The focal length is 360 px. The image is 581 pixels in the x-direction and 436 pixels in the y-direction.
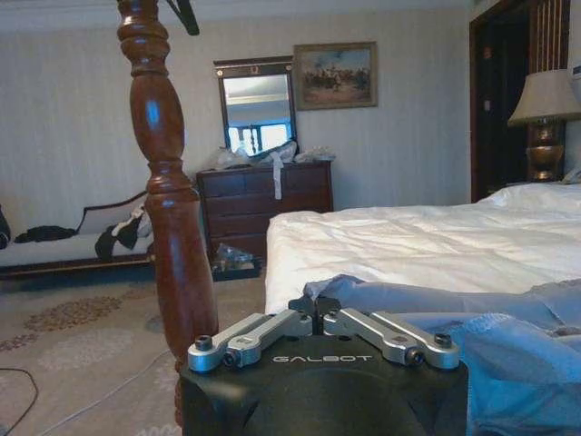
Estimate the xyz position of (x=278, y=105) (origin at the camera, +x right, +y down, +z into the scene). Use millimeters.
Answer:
(-141, -1136, 3476)

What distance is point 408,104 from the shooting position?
3.620m

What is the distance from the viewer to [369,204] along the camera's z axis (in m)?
3.734

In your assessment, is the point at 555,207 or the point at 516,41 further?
the point at 516,41

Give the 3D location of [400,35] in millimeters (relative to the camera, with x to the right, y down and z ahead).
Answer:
(1069, -1847, 3514)

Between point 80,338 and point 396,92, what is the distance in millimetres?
3385

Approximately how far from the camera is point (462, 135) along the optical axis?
371.6cm

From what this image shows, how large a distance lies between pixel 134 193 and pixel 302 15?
7.779 ft

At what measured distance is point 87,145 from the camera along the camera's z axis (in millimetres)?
3424

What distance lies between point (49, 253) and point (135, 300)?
88.3cm

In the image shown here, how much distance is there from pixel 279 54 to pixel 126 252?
2.293 metres

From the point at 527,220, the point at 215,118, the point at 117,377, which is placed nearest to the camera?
the point at 527,220

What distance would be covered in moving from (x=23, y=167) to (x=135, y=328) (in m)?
2.402

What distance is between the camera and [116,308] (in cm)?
246.2

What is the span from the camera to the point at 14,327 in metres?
2.251

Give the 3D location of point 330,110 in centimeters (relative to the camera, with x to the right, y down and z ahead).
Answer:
(38.1, -111.8, 356.2)

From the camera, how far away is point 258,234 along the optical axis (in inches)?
126.01

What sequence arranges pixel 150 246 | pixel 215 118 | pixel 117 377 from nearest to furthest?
pixel 117 377, pixel 150 246, pixel 215 118

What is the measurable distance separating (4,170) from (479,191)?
184.40 inches

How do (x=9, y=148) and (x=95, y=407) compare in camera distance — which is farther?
(x=9, y=148)

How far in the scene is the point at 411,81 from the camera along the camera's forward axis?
358.8cm

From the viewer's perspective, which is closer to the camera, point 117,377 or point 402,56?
point 117,377

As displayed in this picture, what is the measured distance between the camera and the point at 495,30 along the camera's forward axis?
340.0 cm
